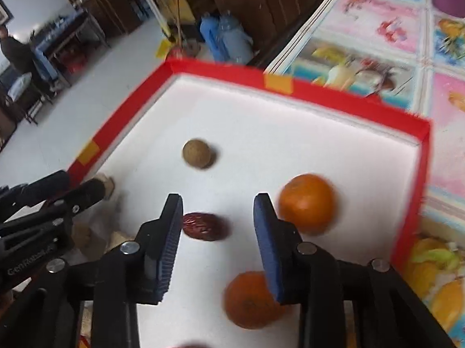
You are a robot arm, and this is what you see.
For the round brown longan, the width is 22 millimeters.
In the comparison between the round brown longan and the dark red date, the closer to the camera is the dark red date.
The red-walled tray is at a depth of 129 millimeters.
